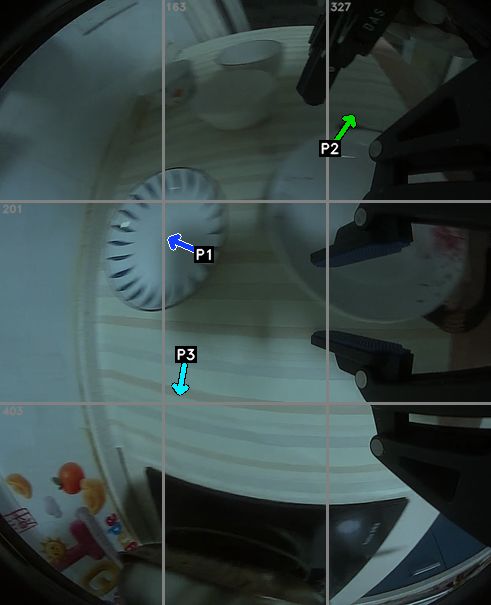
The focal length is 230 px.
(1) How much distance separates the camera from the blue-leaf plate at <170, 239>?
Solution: 296 mm
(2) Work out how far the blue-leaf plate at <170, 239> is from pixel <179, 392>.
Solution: 207 mm
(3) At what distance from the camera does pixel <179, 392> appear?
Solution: 281 mm
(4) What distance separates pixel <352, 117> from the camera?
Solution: 246 mm
